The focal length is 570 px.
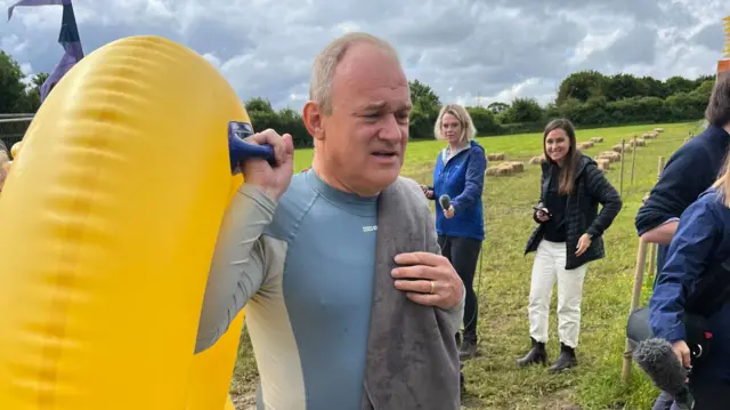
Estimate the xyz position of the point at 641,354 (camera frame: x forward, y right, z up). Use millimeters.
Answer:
(2236, 1090, -589)

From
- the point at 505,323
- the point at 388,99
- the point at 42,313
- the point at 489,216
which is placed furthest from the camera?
the point at 489,216

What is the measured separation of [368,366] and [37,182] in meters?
0.91

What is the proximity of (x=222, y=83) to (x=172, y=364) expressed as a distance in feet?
2.28

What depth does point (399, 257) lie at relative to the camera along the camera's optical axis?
156 cm

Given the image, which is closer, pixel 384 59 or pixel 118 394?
pixel 118 394

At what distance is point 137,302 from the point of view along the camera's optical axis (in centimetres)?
109

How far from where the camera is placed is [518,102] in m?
65.6

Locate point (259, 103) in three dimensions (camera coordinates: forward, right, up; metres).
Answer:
(55.78, -10.37, 9.98)

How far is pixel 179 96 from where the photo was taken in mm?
1260

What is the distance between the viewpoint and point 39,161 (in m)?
1.13

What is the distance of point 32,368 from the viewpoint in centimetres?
105

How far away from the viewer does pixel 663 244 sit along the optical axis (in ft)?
10.4

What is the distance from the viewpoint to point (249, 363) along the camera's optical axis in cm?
524

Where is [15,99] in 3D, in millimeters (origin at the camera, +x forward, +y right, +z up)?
(24047, -14817, 4447)

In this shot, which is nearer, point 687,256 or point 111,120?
point 111,120

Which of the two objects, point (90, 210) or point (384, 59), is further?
point (384, 59)

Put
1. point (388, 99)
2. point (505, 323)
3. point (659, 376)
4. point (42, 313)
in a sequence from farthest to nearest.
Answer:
point (505, 323), point (659, 376), point (388, 99), point (42, 313)

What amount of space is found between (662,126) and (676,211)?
2117 inches

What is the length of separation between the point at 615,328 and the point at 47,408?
18.8ft

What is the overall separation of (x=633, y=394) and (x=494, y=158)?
80.0ft

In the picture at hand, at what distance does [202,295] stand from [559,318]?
170 inches

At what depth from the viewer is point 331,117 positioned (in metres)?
1.53
